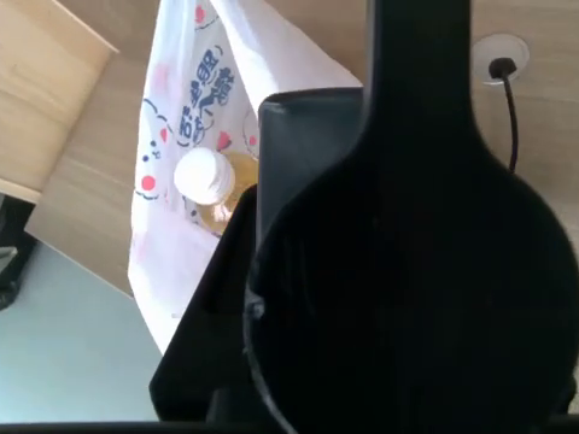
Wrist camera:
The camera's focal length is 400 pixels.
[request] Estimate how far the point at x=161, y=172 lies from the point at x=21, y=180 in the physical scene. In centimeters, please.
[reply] 45.5 centimeters.
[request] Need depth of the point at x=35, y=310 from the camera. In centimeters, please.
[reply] 158.9 centimeters.
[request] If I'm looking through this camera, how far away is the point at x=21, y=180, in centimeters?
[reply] 62.6 centimeters.
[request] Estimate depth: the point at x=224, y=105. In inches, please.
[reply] 16.0 inches.
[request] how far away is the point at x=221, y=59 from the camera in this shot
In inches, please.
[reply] 14.8 inches.
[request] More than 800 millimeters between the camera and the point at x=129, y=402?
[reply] Yes.
